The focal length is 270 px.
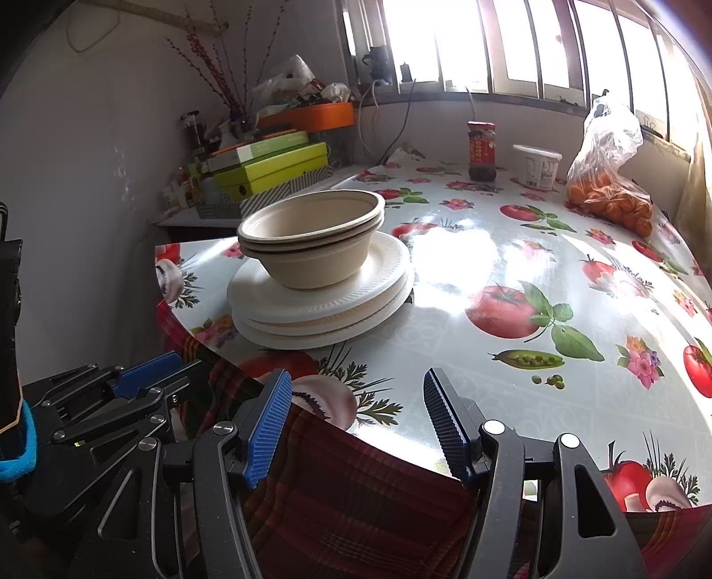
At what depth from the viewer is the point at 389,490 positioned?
0.121 m

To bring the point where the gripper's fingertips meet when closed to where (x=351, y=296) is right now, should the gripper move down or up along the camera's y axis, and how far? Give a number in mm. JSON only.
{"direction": "up", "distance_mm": 41}

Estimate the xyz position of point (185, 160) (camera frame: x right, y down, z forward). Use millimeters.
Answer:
(-715, -597, 874)

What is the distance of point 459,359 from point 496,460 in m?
0.119

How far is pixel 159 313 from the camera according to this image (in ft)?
0.976

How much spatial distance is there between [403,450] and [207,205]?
0.678m

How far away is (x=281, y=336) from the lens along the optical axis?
0.660ft

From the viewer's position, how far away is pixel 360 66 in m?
0.642

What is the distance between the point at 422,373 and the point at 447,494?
3.23 inches

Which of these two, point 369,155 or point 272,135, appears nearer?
point 272,135

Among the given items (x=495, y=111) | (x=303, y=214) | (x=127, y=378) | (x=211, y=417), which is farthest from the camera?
(x=495, y=111)

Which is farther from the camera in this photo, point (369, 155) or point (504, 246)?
point (369, 155)

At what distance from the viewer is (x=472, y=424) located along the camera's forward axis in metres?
0.078

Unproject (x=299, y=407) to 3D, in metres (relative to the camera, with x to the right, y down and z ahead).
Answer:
(-0.034, 0.064, 0.157)

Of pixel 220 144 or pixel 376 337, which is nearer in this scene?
pixel 376 337

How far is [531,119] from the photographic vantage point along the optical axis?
0.480 metres

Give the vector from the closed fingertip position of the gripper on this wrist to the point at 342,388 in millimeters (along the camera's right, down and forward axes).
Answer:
(-9, 19, 43)

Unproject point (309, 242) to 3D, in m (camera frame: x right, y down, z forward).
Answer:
(-0.031, -0.041, 0.184)

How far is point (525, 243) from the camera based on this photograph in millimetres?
287

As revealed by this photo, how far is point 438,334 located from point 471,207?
0.287 meters

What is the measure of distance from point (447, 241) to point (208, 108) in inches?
45.76

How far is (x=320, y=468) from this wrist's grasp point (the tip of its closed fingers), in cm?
6.8

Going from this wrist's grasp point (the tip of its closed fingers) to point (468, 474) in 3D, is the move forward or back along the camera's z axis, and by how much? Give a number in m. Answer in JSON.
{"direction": "back", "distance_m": 0.066}

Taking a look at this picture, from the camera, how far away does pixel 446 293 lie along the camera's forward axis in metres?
0.234

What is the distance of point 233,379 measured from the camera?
0.192 meters

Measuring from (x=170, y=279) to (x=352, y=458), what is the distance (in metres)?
0.279

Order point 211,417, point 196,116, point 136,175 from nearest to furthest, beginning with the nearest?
1. point 211,417
2. point 136,175
3. point 196,116
